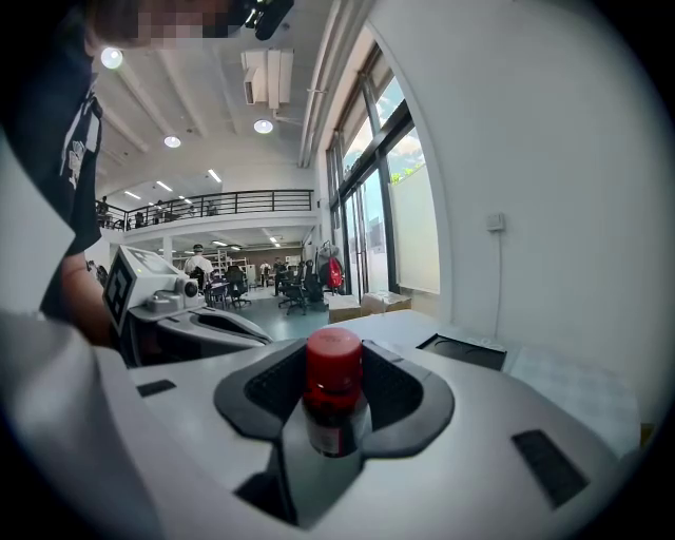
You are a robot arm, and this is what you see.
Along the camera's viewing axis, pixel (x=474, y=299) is 70 cm out.
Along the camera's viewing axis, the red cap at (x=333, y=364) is 8 cm out.
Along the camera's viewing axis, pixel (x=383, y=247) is 212 cm out.
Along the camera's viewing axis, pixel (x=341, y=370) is 8 cm out.
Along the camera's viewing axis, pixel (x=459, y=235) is 78 cm out.
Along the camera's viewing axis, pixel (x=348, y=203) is 331 cm out.
